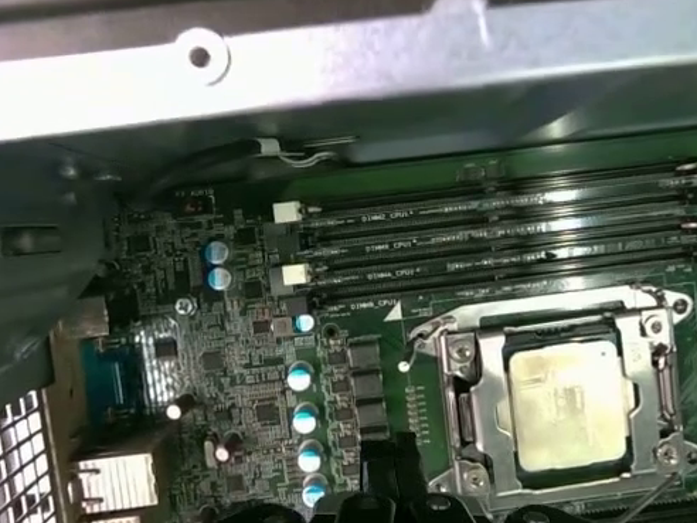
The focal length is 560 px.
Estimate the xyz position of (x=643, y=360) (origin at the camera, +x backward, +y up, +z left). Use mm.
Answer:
(-195, -35, -103)

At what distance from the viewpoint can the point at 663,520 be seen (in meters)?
0.204

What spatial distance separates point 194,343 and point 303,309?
0.046 m

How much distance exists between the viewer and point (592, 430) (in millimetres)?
196

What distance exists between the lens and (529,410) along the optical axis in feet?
0.641

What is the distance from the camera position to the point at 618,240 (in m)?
0.197

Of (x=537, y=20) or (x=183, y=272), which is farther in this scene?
(x=183, y=272)

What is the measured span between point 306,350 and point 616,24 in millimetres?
165

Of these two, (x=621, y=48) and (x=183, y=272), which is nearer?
(x=621, y=48)

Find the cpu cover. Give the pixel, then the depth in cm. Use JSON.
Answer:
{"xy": [472, 396], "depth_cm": 19.6}

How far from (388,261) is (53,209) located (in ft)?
0.355

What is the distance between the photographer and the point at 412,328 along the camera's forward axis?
0.200 metres

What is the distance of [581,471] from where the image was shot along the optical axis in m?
0.200

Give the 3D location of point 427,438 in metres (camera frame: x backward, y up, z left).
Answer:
(-0.203, -0.063, -0.028)

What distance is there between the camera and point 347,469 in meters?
0.200

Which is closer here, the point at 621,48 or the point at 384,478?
the point at 621,48

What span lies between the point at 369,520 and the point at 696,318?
0.525 feet

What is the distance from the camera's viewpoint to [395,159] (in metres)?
0.196
